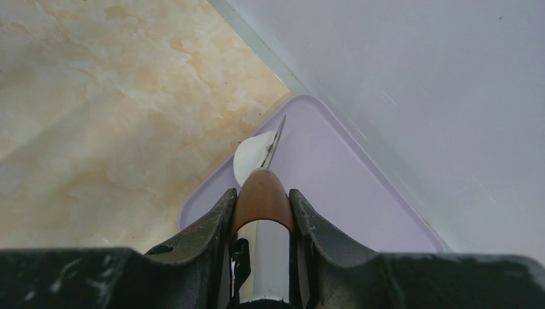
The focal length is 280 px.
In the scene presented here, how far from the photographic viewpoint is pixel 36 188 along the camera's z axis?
216 millimetres

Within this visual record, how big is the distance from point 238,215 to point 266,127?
0.206 metres

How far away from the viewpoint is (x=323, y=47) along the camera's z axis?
1.021 feet

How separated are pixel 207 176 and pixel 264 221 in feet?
0.597

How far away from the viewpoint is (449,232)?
1.305 ft

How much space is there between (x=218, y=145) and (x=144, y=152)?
0.069m

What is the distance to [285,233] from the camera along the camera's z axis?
3.86 inches

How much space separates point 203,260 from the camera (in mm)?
62

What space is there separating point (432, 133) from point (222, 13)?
274 mm

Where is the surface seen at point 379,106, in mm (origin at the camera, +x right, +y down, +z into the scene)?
(125, -58, 324)

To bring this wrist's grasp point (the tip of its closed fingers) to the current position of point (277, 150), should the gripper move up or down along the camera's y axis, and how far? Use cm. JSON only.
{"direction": "up", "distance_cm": 2.7}

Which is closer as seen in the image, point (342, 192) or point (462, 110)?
point (462, 110)

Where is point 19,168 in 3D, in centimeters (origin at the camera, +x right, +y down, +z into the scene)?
(-19.7, 0.9, 21.4)

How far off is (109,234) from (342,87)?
11.27 inches

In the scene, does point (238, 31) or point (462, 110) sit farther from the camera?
point (238, 31)

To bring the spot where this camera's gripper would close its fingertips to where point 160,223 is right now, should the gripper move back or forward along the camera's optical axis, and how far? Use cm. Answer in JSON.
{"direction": "forward", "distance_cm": 9.8}

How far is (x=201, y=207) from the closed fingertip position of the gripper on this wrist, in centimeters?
13.2

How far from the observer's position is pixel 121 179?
24.1 centimetres

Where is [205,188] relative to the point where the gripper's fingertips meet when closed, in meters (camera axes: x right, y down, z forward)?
(-0.061, 0.010, 0.118)

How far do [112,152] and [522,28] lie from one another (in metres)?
0.334

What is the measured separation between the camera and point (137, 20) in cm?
27.6

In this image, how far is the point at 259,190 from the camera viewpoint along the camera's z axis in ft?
0.418

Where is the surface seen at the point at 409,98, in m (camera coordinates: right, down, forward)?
(0.144, -0.062, 0.292)

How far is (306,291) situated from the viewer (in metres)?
0.074

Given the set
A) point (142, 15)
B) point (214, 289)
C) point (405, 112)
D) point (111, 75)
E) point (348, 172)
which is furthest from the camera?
point (348, 172)

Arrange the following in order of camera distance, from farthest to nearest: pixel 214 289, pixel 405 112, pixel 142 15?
pixel 405 112 > pixel 142 15 > pixel 214 289

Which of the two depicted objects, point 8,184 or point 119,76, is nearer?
point 8,184
